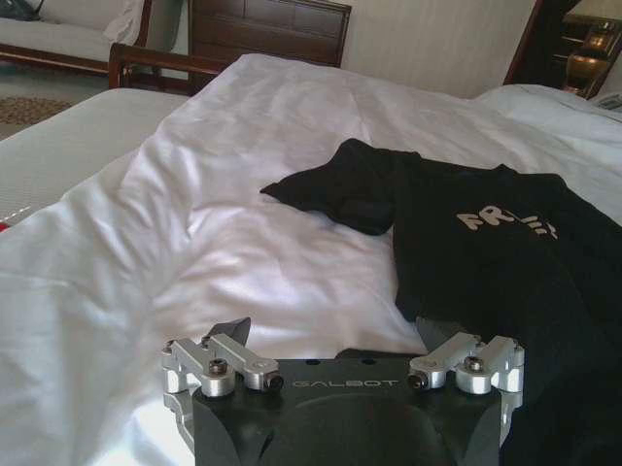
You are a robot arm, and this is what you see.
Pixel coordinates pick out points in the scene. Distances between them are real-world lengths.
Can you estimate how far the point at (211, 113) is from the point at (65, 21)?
3.10 m
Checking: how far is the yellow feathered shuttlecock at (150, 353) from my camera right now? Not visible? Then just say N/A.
N/A
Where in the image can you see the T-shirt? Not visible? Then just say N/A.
(466, 234)
